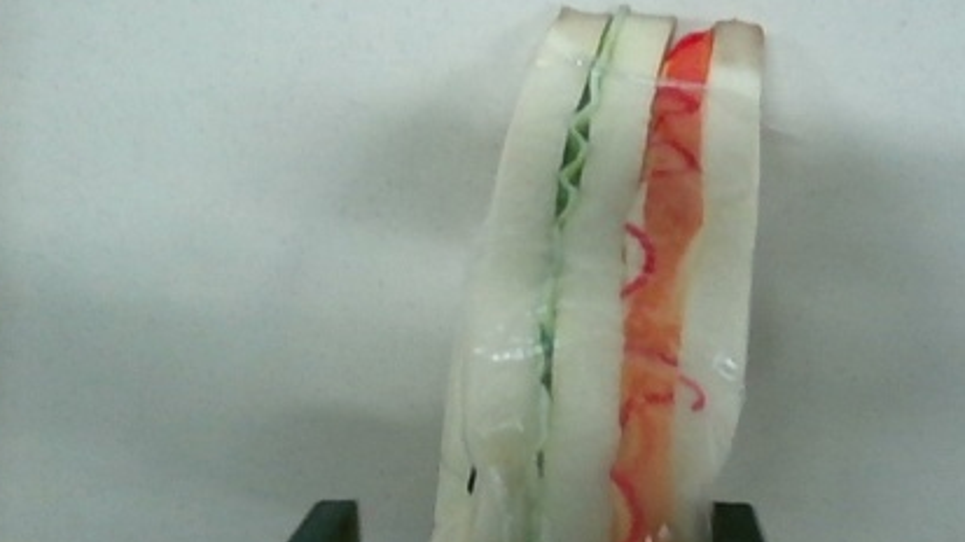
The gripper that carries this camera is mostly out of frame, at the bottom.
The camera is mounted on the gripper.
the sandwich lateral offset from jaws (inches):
0.4 right
